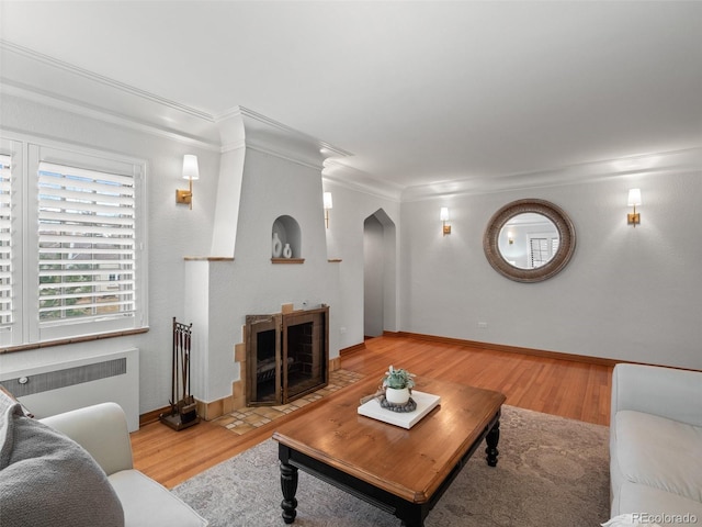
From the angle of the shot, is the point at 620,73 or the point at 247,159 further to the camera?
the point at 247,159

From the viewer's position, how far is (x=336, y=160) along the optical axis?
4.46m

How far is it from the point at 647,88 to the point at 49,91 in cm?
412

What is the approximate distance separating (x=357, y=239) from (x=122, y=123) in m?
3.19

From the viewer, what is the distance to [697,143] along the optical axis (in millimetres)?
3910

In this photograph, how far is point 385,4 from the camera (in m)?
1.79

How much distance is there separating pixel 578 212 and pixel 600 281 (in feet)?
3.07

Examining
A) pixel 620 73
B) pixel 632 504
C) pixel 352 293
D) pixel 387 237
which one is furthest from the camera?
pixel 387 237

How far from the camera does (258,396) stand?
3436 millimetres

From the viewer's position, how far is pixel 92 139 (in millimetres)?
2701

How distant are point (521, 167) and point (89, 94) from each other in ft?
15.2

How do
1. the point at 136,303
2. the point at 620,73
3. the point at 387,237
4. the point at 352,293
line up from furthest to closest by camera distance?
the point at 387,237
the point at 352,293
the point at 136,303
the point at 620,73

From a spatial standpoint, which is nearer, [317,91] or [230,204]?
[317,91]

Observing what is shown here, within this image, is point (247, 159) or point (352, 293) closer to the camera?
point (247, 159)

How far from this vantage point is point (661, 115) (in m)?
3.16

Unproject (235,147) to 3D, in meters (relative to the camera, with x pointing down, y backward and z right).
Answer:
(-1.05, -3.37, -1.05)

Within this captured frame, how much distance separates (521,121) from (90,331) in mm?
3873

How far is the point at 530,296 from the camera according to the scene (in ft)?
17.1

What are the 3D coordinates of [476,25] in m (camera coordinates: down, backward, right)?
(-1.26, -1.96, 0.66)

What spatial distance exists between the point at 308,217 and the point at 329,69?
1.79 meters

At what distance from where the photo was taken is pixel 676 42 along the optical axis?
2.10 meters

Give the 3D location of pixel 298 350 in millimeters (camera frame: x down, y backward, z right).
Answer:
(943, -3998, -563)

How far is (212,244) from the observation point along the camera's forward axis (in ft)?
11.3
